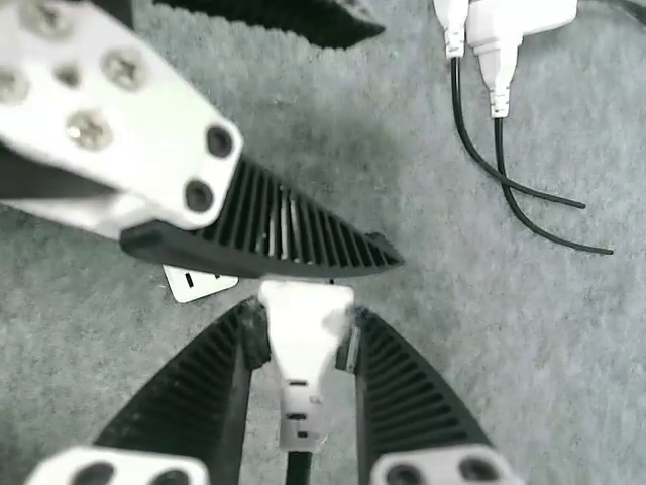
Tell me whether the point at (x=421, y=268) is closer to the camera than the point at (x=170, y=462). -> No.
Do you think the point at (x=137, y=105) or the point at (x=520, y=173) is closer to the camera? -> The point at (x=137, y=105).
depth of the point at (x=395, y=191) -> 0.256m.
